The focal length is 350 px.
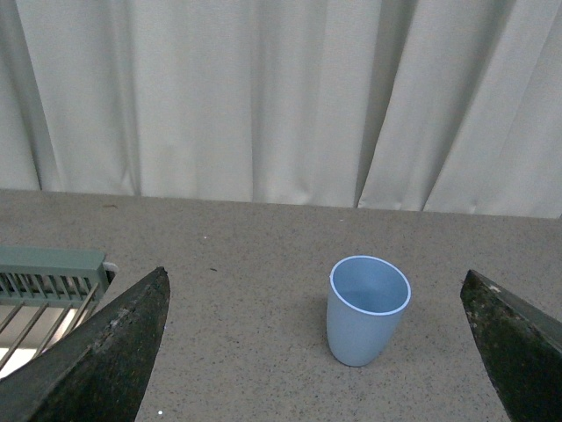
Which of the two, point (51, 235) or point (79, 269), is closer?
point (79, 269)

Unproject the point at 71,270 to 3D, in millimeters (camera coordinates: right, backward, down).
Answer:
(-273, -454, 70)

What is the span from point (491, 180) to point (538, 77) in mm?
176

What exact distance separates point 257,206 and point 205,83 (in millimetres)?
225

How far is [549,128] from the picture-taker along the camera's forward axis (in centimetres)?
56.8

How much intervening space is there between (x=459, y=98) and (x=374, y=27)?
0.591 ft

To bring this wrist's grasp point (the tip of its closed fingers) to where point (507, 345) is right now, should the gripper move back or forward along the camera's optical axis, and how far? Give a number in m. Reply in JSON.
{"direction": "back", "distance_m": 0.021}

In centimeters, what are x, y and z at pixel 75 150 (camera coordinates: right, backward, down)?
(-35.7, -60.4, -11.4)

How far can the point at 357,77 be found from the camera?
522mm

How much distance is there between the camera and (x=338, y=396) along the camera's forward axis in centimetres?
35.6

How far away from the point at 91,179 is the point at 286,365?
0.493m

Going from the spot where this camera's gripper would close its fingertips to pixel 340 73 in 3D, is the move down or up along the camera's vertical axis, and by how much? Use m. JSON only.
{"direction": "up", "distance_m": 0.234}

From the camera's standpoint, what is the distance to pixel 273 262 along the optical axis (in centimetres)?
51.7

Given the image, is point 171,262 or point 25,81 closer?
point 171,262

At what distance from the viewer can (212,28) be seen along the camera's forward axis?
49.1 centimetres

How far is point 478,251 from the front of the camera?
57.2 cm

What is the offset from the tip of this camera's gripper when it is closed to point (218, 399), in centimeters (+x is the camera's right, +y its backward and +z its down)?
(-7.1, -24.3, 16.0)

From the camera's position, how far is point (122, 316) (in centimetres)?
7.6

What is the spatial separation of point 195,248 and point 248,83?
0.262 m

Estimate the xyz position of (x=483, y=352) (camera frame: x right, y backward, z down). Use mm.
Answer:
(53, -91, 36)

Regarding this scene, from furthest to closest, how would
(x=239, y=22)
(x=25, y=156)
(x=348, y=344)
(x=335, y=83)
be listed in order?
(x=25, y=156) > (x=335, y=83) > (x=239, y=22) > (x=348, y=344)

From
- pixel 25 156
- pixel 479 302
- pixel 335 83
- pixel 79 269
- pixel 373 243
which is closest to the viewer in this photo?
pixel 479 302

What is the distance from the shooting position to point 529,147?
0.588 m

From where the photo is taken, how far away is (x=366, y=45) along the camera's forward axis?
499mm

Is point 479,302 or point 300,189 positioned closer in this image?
point 479,302

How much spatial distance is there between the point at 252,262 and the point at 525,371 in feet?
1.473

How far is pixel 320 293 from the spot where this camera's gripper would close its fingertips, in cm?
38.2
